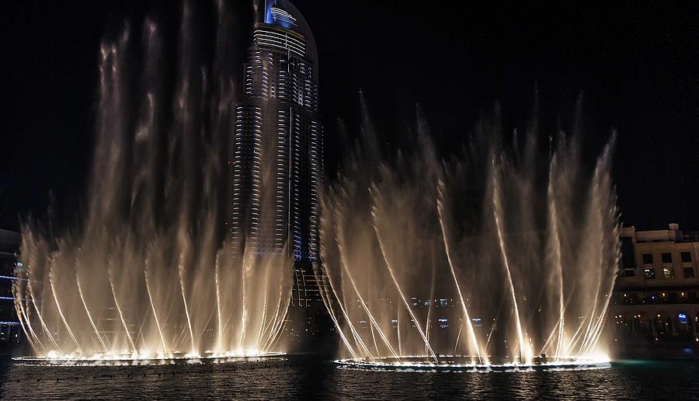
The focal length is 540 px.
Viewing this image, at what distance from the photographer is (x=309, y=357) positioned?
49531 millimetres

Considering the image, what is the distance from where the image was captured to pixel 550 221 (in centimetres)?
3875

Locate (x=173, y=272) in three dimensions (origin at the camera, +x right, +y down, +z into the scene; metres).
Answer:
(-17.04, 6.96, 52.06)

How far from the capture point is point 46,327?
5481 centimetres

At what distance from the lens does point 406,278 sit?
61812mm

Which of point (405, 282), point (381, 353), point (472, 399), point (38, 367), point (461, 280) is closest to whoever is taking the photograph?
point (472, 399)

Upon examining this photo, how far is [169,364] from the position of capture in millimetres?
36594

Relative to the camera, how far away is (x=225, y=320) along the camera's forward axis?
51.8m

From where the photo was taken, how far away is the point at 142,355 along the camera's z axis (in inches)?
1737

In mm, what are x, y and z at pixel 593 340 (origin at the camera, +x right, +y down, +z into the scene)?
(19807, 11368, 43594)

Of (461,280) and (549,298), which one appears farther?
(461,280)

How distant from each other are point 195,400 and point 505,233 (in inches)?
1168

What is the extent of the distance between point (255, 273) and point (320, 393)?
44141 millimetres

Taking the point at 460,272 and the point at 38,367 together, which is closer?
the point at 38,367

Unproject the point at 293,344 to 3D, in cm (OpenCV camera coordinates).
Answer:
(-723, 1876, 7000)

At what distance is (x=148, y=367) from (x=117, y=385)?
369 inches

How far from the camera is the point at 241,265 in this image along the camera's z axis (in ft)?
225

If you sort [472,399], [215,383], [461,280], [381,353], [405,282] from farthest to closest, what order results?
[461,280] > [405,282] > [381,353] > [215,383] > [472,399]

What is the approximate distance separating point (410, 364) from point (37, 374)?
20907 millimetres

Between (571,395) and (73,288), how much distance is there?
46.8 metres

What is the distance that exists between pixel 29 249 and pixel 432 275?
58402mm

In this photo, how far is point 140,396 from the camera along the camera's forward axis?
20.3 m

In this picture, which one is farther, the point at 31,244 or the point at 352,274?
the point at 31,244
